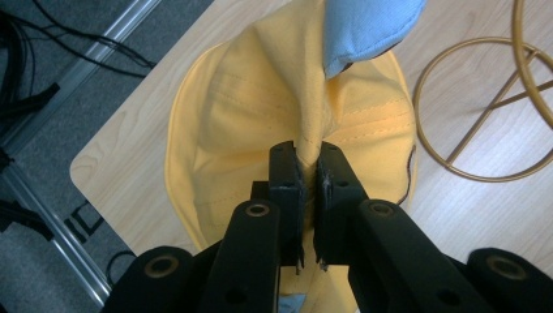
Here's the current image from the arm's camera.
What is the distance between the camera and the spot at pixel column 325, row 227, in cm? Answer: Roughly 8.2 cm.
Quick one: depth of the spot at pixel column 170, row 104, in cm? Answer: Close to 36.6 cm.
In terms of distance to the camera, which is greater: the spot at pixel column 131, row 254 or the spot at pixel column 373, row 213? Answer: My answer is the spot at pixel column 131, row 254.
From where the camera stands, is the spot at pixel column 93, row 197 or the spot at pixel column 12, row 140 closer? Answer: The nearer one is the spot at pixel column 93, row 197.
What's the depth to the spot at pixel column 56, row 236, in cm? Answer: Roughly 105.6 cm.
